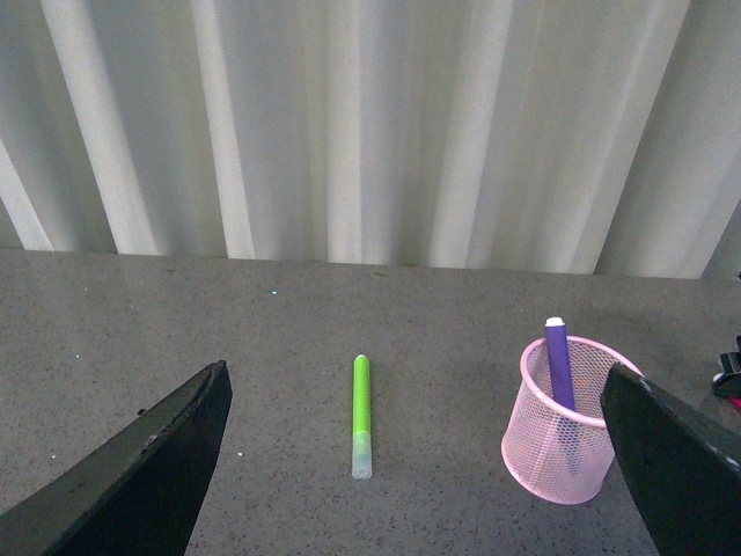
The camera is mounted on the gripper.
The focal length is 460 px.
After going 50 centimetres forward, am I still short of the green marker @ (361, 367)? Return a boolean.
False
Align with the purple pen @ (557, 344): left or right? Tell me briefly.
My answer: right.
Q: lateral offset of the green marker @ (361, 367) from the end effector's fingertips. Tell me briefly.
Around 1.7 centimetres left.
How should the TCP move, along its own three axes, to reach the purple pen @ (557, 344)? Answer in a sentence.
The gripper should go 13.4 centimetres right, 14.6 centimetres down and 20.4 centimetres forward.
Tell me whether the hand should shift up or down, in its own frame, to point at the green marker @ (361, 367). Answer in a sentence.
Move down.
